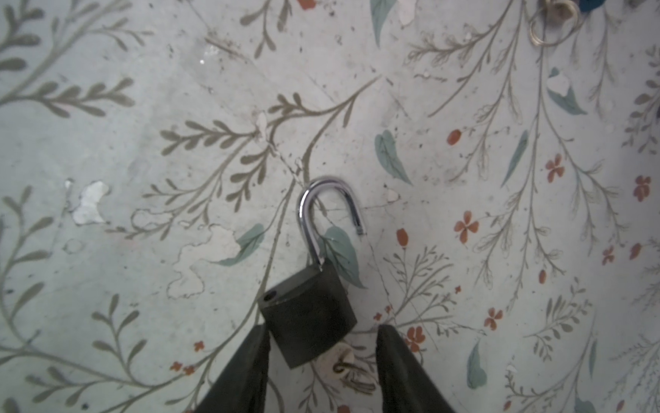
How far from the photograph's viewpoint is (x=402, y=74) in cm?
10.6

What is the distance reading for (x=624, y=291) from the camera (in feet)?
0.578

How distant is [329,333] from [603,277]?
190mm

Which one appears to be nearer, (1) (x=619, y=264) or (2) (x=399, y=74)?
(2) (x=399, y=74)

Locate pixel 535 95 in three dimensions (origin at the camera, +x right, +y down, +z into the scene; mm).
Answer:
(104, -53, 128)

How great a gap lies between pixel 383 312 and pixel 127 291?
0.340 ft

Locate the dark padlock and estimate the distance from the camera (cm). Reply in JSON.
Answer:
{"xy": [308, 319], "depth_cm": 9.1}

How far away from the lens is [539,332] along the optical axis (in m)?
0.158

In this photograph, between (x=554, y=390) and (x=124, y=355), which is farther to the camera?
(x=554, y=390)

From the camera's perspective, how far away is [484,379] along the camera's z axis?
0.150m

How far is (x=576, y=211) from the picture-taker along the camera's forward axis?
0.494ft

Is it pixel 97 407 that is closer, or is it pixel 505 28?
pixel 97 407

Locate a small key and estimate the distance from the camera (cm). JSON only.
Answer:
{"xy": [339, 357], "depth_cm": 11.9}

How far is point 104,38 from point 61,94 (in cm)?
2.1

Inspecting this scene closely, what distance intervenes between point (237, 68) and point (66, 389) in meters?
0.121

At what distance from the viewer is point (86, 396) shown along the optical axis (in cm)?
9.2

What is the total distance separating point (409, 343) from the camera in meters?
0.130

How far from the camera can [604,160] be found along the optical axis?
0.150 meters

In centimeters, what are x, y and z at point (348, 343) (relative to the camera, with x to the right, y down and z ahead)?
(0.8, 5.9, 12.0)

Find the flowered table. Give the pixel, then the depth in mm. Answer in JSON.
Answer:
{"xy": [80, 131], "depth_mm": 78}
